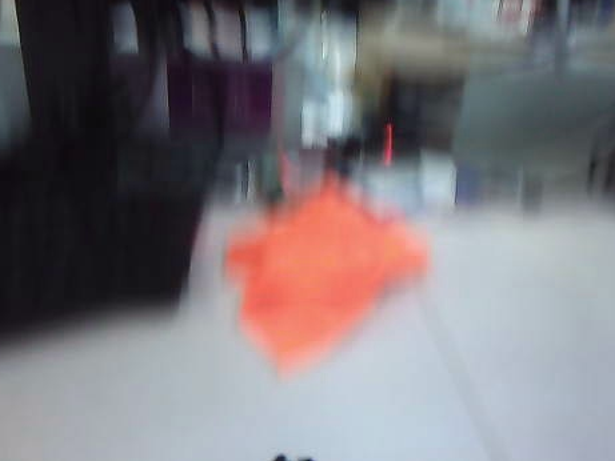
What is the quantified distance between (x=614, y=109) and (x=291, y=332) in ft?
1.698

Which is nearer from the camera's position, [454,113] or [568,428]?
[568,428]

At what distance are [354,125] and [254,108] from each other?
0.449 feet

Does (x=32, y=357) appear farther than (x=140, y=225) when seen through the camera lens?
No

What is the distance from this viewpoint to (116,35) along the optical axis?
0.597 metres

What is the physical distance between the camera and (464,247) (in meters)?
0.673

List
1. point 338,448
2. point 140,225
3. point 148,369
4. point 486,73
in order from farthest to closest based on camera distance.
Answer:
point 486,73 > point 140,225 > point 148,369 > point 338,448

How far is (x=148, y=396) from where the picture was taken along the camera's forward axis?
0.468 meters

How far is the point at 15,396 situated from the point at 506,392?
37.8cm

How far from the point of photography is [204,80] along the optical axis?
2.167 ft

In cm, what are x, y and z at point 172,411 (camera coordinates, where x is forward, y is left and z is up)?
(45.7, 9.8, -13.3)

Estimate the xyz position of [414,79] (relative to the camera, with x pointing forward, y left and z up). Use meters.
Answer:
(0.770, -0.137, 0.195)

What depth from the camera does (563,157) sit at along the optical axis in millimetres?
775

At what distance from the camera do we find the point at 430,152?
77.9 cm

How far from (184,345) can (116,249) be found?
0.104 metres

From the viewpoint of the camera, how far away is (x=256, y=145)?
71.2 cm

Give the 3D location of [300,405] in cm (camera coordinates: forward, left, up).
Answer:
(46.9, 0.5, -13.5)

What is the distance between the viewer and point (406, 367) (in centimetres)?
51.0

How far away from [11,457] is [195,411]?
120 millimetres

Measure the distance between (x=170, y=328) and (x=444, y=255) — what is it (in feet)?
0.991

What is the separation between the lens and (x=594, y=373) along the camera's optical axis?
519 millimetres

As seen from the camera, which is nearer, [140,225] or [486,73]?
[140,225]

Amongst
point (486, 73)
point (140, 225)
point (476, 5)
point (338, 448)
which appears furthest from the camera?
point (476, 5)
